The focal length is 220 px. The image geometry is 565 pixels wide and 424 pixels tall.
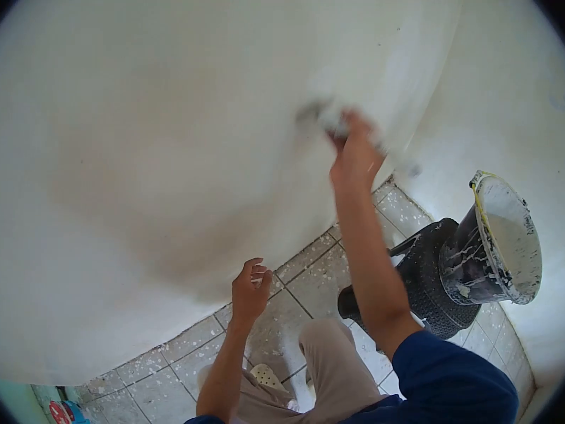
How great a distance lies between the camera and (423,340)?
0.626ft

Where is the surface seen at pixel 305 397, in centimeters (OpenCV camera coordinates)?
(9.2, 68.2, 57.8)

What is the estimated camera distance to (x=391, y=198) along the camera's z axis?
1.103 meters

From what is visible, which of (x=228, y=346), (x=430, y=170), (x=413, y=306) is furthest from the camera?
(x=430, y=170)

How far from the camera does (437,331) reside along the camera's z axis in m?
0.411

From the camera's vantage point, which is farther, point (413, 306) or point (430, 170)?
point (430, 170)

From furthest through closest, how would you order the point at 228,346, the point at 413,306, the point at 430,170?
the point at 430,170, the point at 413,306, the point at 228,346

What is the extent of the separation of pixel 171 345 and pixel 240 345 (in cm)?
58.5

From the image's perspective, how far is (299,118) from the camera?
308 millimetres

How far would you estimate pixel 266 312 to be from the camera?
79.5 centimetres

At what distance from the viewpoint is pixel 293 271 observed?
2.913ft

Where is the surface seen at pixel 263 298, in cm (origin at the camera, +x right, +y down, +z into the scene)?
(-3.7, 16.5, 39.3)

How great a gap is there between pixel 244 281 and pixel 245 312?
6.3 centimetres

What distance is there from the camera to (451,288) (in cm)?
36.8

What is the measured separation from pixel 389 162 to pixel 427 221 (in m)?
0.408

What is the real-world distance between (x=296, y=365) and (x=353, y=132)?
80.4 cm

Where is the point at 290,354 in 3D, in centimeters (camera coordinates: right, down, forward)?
(3.5, 54.6, 70.2)

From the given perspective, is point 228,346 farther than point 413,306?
No

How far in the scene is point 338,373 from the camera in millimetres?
383

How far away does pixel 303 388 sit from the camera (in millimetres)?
611

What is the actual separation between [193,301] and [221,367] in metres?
0.312

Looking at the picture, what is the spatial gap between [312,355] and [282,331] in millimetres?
315
